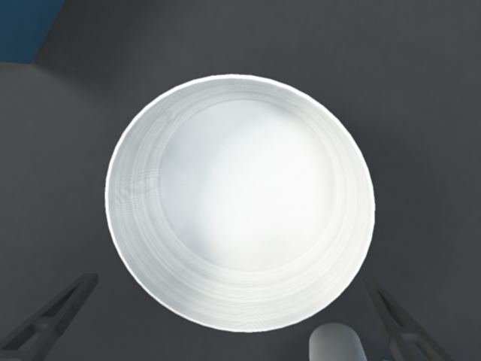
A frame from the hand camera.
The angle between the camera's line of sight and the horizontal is 73 deg.
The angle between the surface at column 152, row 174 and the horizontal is 69 deg.
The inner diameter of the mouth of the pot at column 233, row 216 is 13.9 cm.
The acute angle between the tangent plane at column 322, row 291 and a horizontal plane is 83 deg.
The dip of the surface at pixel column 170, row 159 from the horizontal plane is 0 deg.
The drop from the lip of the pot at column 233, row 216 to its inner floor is 4.9 cm.
